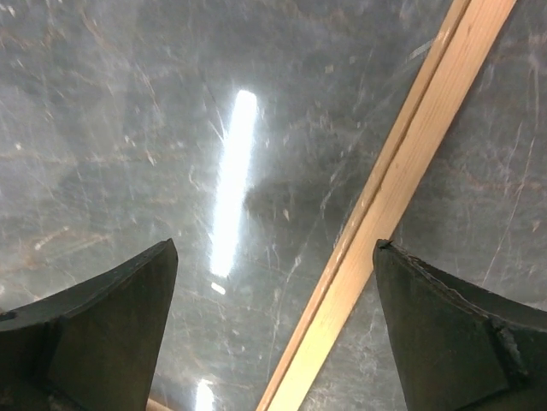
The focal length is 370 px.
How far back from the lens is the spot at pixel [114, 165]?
approx. 21.3 cm
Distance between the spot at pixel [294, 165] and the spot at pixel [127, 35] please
approx. 10.9 cm
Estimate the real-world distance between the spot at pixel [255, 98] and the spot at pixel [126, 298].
approx. 12.0 cm
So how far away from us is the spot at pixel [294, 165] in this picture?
approx. 18.9 cm
